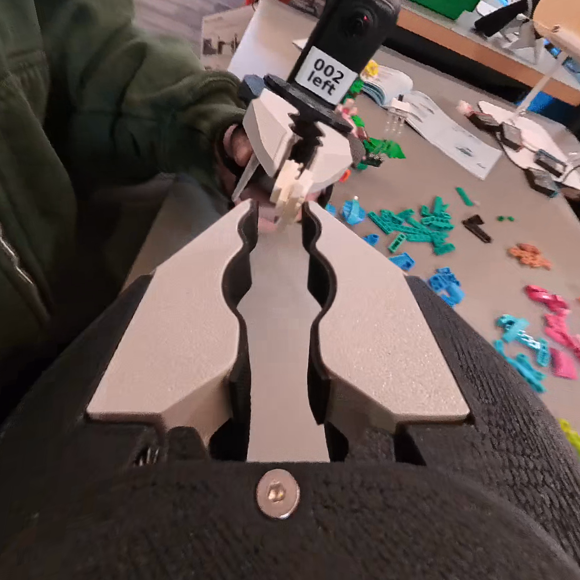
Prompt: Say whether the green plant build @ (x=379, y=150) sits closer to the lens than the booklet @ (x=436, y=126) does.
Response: Yes.

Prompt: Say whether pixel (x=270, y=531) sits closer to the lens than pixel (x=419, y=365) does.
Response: Yes.

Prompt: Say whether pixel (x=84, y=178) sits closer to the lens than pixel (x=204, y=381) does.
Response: No.

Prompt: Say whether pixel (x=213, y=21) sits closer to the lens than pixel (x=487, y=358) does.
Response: No.

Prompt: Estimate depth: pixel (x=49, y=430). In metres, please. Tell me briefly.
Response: The camera sees pixel (x=49, y=430) at a depth of 0.065 meters.

